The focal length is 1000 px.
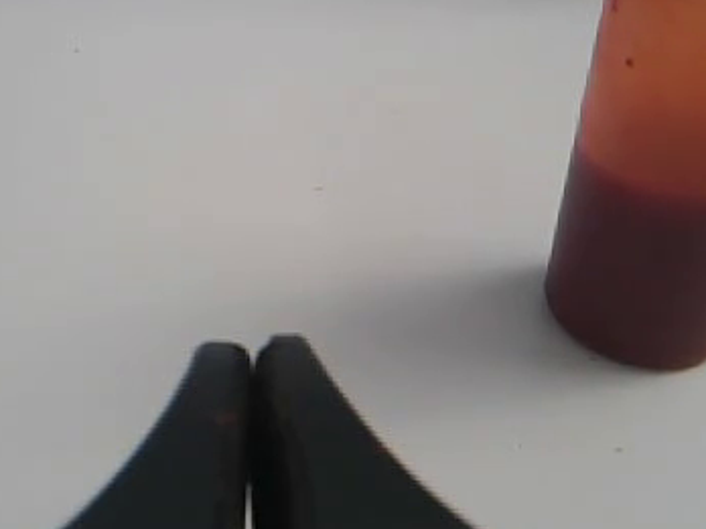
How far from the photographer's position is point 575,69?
1.921 feet

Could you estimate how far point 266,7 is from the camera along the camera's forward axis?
63.9cm

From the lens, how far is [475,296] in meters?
0.421

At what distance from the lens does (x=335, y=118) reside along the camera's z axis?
20.89 inches

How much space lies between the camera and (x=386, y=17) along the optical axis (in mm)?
635

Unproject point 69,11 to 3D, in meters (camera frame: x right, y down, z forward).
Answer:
(-0.182, -0.163, 0.620)

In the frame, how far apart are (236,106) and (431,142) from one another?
0.352 ft

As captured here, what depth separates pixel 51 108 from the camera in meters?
0.521

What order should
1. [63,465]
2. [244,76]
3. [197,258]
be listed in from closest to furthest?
[63,465]
[197,258]
[244,76]

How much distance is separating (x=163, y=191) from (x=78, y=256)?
0.198 feet

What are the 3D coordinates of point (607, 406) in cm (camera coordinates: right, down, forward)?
(9.0, 5.0, 37.7)

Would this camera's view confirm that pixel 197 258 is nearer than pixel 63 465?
No

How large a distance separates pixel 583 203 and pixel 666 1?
0.279ft

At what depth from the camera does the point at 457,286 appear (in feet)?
1.397

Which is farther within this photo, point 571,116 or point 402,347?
point 571,116

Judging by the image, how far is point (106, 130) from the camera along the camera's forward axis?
50.8 cm

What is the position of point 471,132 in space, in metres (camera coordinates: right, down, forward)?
(0.061, -0.069, 0.526)

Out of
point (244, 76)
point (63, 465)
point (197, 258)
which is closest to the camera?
point (63, 465)

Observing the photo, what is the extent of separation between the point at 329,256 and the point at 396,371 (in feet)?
0.240

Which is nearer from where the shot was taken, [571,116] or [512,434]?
[512,434]

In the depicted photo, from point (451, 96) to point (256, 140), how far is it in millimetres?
118

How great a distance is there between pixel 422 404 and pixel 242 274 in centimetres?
9.9

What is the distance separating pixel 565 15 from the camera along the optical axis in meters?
0.643
